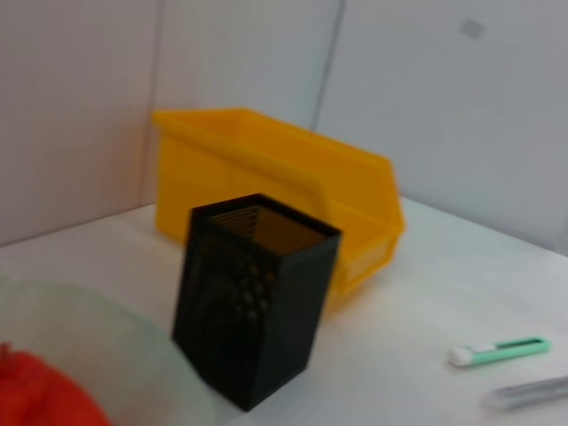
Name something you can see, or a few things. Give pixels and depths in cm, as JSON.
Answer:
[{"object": "art knife", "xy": [497, 351], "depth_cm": 44.9}, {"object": "trash can", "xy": [266, 177], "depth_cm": 43.9}, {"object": "pen holder", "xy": [252, 301], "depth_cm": 31.0}]

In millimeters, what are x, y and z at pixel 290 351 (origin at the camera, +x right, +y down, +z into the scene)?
(9, 88, 349)

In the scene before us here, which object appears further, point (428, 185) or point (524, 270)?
point (428, 185)

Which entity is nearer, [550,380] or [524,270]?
[550,380]

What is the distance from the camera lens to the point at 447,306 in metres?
0.529

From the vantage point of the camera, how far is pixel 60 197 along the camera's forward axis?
18.93 inches

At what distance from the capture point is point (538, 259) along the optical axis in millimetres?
710

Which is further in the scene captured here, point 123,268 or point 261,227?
point 123,268

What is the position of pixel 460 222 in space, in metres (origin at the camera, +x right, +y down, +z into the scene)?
(0.264, 0.010, 0.784)

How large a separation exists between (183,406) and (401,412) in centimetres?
16.8

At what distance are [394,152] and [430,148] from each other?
0.181ft

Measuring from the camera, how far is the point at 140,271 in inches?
18.08

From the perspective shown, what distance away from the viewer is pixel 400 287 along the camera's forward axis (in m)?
0.544

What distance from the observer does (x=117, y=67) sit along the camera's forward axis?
48.6cm

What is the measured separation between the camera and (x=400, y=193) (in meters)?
0.854

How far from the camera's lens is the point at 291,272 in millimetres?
307

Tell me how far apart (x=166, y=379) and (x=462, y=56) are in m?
0.660

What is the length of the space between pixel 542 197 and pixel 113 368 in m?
0.666
